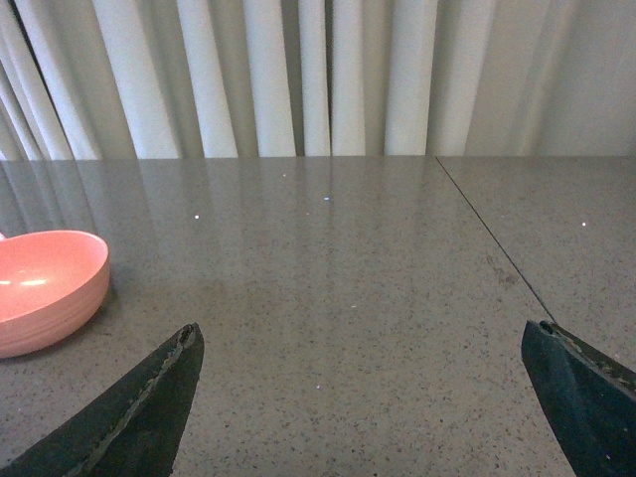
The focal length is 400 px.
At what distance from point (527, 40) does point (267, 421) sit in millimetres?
690

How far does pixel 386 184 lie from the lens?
0.603 metres

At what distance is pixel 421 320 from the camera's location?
33.8 cm

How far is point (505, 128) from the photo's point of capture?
0.709 metres

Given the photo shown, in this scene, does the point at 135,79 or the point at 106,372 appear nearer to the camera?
the point at 106,372

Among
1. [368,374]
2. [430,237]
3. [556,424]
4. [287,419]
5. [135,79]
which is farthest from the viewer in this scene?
[135,79]

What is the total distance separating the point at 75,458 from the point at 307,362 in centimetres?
25.0

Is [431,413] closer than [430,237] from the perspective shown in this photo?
Yes

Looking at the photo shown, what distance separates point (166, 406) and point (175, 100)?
712mm

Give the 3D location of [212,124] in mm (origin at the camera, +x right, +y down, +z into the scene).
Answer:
(-184, -206, 684)

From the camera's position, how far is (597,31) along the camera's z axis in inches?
24.65

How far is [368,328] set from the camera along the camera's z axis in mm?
331

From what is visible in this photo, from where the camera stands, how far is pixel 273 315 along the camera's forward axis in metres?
0.350

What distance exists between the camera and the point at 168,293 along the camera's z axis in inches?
14.93

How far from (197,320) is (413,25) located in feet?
1.758

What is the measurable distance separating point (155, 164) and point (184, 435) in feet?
1.844

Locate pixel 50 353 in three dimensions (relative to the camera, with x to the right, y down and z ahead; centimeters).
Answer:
(-21.5, 8.8, 31.4)

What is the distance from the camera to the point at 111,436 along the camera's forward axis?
0.065 metres

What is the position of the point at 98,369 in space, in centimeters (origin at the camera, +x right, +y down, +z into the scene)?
(-16.8, 9.6, 29.9)

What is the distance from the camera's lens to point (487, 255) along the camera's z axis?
0.423m

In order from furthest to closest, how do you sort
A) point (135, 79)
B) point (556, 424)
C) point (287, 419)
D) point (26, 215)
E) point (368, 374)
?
point (135, 79) > point (26, 215) > point (368, 374) > point (287, 419) > point (556, 424)

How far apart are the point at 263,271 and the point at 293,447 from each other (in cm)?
19.6

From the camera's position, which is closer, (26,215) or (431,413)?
(431,413)
